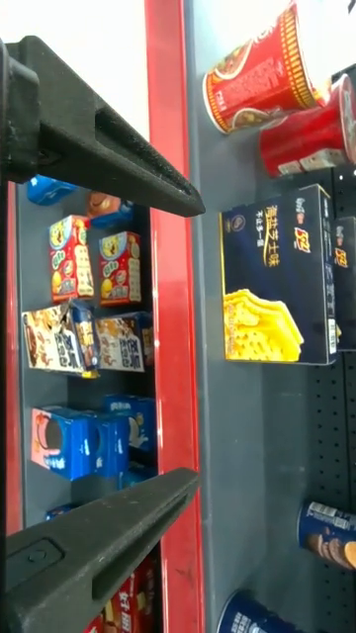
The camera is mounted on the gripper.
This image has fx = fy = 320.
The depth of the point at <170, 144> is 352 mm.
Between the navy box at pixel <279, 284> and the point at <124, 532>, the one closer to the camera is the point at <124, 532>.
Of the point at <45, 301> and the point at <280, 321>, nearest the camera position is the point at <280, 321>.
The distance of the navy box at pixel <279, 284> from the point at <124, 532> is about 276 mm.
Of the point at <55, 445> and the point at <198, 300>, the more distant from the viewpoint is the point at <55, 445>.
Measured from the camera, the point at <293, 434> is 476 mm away.
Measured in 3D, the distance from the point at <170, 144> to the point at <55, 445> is 497 mm.
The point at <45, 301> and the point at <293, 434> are 503 mm apart.
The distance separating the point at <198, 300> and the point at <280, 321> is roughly 84 mm.
